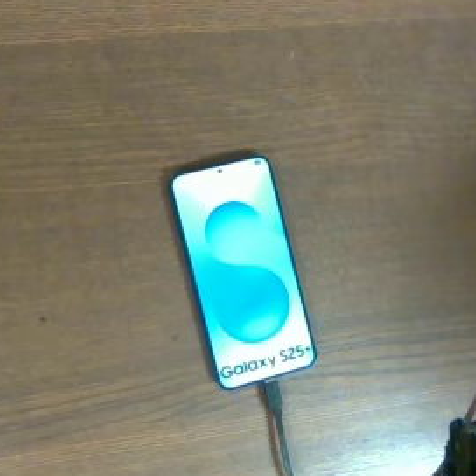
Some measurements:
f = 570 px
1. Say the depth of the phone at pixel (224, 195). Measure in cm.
40.6 cm
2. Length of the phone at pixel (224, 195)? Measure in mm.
157 mm
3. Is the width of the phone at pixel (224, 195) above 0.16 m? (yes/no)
No
